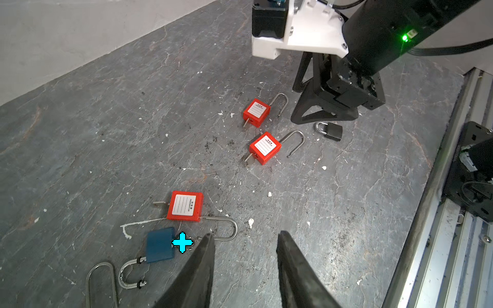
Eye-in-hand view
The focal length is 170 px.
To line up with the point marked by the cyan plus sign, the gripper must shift left.
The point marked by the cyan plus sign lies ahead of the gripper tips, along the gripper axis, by 10.3 centimetres.
